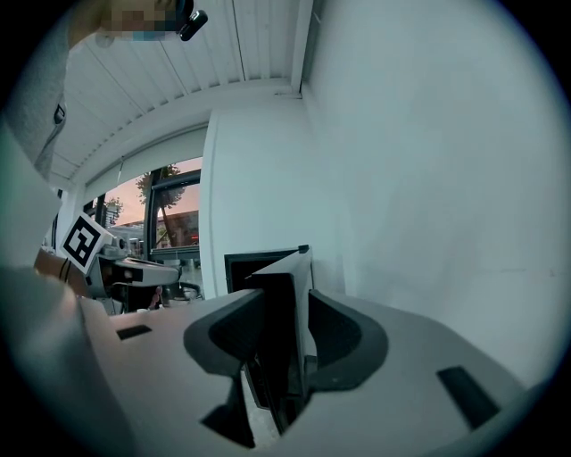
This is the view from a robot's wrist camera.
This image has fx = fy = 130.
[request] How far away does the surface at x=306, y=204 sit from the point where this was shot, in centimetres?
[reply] Maybe 98.0 cm.
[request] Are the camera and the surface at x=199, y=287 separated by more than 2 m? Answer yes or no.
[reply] no
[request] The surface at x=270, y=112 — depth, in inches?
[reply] Maybe 43.9 in.
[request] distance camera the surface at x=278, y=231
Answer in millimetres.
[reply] Close to 948 mm.
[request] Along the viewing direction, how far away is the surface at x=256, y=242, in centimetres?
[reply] Estimated at 93.3 cm.
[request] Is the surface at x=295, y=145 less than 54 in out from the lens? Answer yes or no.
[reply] yes
